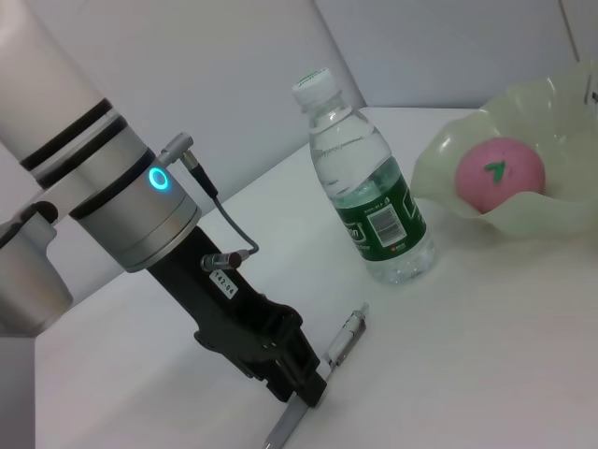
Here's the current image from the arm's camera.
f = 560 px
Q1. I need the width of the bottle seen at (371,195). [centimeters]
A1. approximately 5.8 cm

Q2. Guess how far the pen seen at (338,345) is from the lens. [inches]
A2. approximately 16.5 in

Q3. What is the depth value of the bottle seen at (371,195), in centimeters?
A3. approximately 41.9 cm

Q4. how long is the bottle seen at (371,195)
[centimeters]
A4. approximately 17.7 cm

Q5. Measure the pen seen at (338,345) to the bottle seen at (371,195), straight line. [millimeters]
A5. approximately 114 mm

